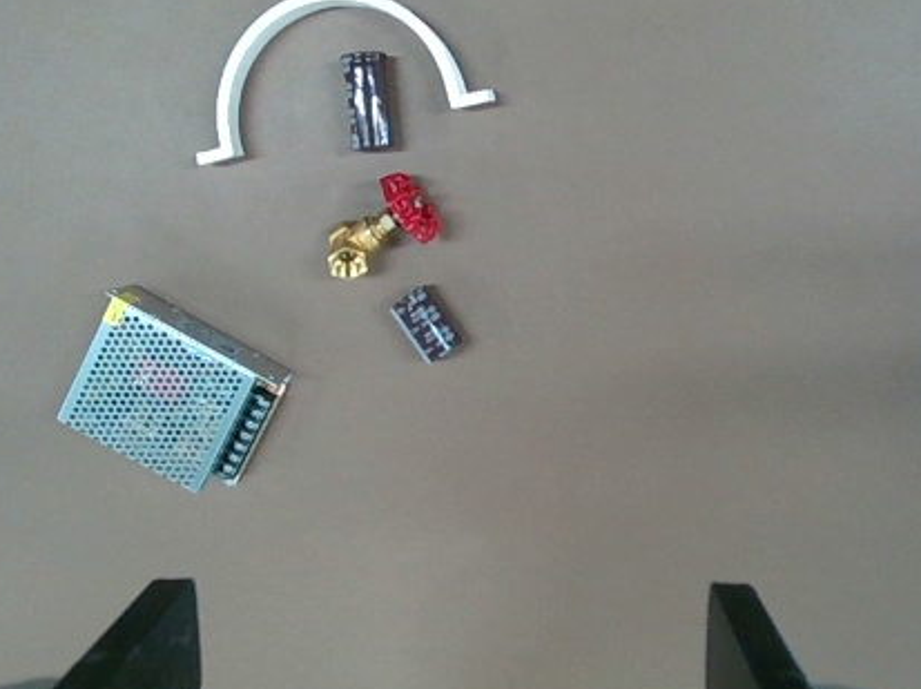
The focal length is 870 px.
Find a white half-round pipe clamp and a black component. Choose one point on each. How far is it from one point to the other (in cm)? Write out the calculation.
White half-round pipe clamp: at (279, 16), depth ≈ 55.5 cm
Black component: at (362, 70), depth ≈ 55.4 cm
Difference across the image ≈ 6.4 cm
Depth difference = 55.5 - 55.4 = 0.1 cm
Distance = sqrt(difference across the image^2 + depth difference^2) = sqrt(6.4^2 + 0.1^2) = 6.4 cm
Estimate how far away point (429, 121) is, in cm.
58.0
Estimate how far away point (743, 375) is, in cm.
60.1
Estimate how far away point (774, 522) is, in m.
0.62
